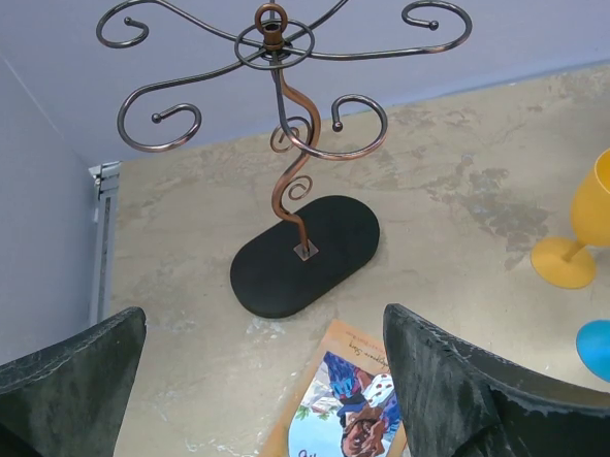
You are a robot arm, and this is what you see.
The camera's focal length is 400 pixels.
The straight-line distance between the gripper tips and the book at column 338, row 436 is 34cm.
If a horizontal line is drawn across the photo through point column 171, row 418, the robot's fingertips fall above it.
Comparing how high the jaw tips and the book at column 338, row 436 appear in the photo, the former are higher.
